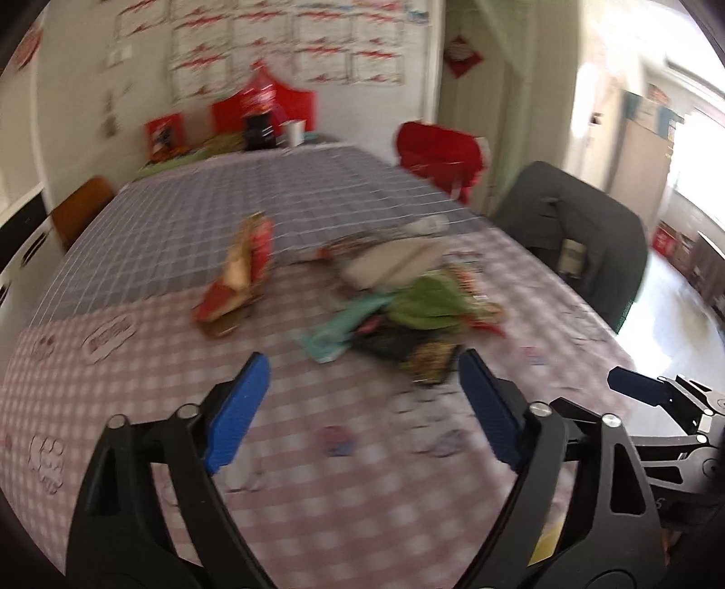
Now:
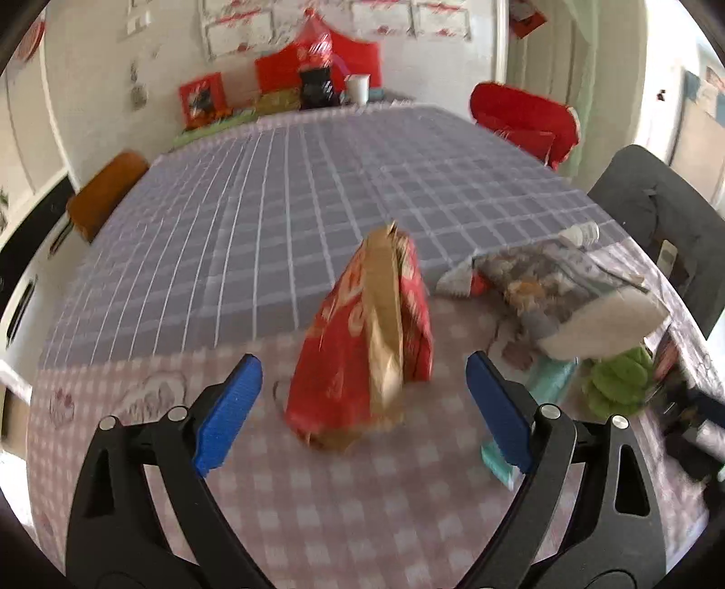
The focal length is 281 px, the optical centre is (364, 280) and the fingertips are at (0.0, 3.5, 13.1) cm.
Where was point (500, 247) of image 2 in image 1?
[348, 233]
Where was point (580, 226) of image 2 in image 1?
[427, 219]
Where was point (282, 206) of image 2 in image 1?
[213, 221]
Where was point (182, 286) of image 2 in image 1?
[143, 267]
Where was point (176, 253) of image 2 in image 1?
[140, 250]
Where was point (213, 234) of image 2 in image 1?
[166, 239]
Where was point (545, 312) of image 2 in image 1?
[343, 254]
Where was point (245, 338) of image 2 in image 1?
[179, 289]
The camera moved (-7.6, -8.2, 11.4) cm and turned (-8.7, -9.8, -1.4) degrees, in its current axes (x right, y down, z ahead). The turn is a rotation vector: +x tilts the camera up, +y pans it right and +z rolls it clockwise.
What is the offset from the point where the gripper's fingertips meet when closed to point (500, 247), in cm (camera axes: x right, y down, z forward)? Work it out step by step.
Same point in image 1: (348, 233)
Lens distortion: too large to triangulate
Estimated depth ≈ 24.2 cm
Right of the camera ≈ 12.9 cm
Down from the camera ≈ -3.1 cm
From the fingertips = (right, down, depth) - fingertips = (12.9, -3.1, 24.2) - (0.0, 3.5, 13.1) = (12.9, -6.6, 11.1) cm
If I closed now, would that point be between the fingertips? no
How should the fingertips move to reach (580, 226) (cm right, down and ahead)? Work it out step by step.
Same point in image 1: (427, 219)
Lens distortion: too large to triangulate
Estimated depth ≈ 22.3 cm
Right of the camera ≈ 22.5 cm
Down from the camera ≈ -5.6 cm
From the fingertips = (right, down, depth) - fingertips = (22.5, -5.6, 22.3) - (0.0, 3.5, 13.1) = (22.5, -9.1, 9.2) cm
If I closed now, would that point be between the fingertips? no
